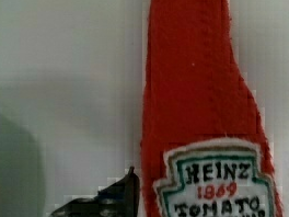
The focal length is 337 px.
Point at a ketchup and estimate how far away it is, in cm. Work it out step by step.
Position in the image: (198, 96)
Edge pixels: (142, 126), (260, 124)
Size in the image = √((260 - 142)² + (126 - 124)²) = 118 px
Physical size ≈ 5.6 cm
Depth = focal length · physical size / size in the image = 337 · 5.6 / 118 = 16.0 cm
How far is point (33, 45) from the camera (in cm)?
20.1
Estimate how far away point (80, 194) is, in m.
0.208
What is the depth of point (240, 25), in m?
0.204
